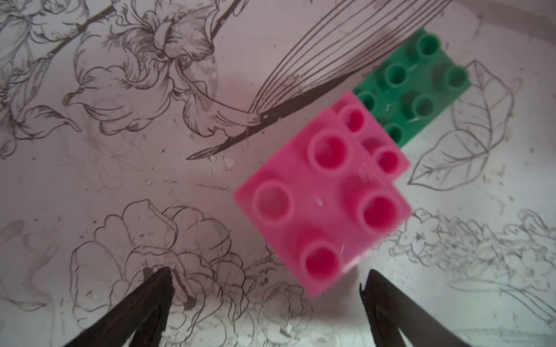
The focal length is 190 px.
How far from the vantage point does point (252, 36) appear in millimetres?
106

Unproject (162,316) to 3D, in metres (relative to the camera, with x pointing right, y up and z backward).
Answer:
(-0.048, -0.063, -0.089)

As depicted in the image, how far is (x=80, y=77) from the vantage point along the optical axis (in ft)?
0.37

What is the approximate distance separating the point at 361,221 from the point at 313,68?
0.285 feet

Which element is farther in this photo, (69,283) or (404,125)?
(69,283)

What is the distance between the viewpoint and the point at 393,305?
7.4 cm

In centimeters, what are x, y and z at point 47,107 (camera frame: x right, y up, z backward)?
(-13.1, 3.5, -11.5)

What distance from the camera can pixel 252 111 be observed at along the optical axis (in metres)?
0.11

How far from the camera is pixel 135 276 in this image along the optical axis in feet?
0.37

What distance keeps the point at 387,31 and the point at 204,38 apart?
0.319 feet

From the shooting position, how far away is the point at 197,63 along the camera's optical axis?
10.8cm

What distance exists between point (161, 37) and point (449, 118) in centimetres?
15.9

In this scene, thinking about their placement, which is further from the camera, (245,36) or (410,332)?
(245,36)

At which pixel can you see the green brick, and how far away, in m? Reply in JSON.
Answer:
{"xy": [418, 80], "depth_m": 0.081}

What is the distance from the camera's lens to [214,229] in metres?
0.11

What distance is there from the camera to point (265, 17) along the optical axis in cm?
10.5

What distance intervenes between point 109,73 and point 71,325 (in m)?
0.14
